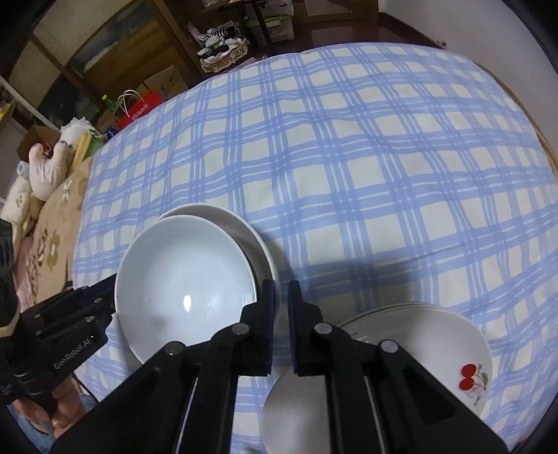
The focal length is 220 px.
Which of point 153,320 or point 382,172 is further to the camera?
point 382,172

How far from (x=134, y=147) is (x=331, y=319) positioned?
401 mm

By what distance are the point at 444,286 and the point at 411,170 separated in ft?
0.34

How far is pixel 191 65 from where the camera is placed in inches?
34.95

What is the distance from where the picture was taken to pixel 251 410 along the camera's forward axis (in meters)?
0.15

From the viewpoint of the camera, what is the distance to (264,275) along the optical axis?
0.14 m

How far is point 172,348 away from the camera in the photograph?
0.07m

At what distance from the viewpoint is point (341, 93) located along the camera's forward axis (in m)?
0.22

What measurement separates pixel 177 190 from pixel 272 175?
12.1 cm

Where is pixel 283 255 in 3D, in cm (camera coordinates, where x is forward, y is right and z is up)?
(17.6, 0.4, -2.0)

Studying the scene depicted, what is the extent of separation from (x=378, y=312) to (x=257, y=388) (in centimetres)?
12.6

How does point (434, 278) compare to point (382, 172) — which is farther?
point (382, 172)

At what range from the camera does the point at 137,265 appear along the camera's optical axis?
0.474ft

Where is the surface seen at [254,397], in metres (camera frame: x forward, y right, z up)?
(0.152, -0.022, -0.151)

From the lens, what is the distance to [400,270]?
0.14 m

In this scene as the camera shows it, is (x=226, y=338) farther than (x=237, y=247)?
No

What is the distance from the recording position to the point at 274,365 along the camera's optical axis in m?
0.15

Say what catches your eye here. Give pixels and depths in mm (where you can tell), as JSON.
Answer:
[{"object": "blue checked cloth", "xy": [349, 157], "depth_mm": 182}, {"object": "wider white bowl", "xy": [244, 224]}]
